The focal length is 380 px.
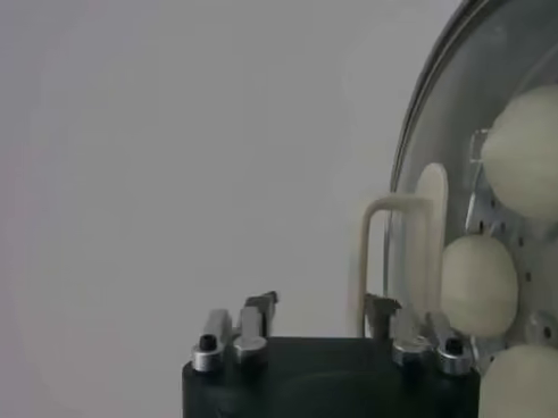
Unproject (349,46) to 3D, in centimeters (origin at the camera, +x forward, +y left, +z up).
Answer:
(51.3, -9.9, 22.6)

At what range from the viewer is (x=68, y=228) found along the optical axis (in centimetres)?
53.5

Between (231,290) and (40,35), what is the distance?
422mm

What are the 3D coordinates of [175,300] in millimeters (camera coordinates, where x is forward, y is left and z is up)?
(535, 144, -128)

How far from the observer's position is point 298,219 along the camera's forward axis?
1.722 ft

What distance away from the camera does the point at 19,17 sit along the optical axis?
1.681 feet

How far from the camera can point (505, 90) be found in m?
0.23

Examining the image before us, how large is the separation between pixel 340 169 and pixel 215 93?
20.1cm

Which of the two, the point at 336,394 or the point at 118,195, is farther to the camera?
the point at 118,195

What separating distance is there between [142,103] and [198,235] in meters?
0.19

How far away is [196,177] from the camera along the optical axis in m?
0.53

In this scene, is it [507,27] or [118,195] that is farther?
[118,195]

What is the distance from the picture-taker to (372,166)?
51.8 cm

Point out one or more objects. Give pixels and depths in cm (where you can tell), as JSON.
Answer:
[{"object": "cover", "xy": [424, 115], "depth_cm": 25.8}, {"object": "handle", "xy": [363, 252]}]

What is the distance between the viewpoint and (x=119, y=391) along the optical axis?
0.54 m

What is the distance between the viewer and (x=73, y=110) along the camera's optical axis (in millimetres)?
518

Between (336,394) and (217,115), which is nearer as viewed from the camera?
(336,394)

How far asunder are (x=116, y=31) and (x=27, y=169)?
22.3 cm
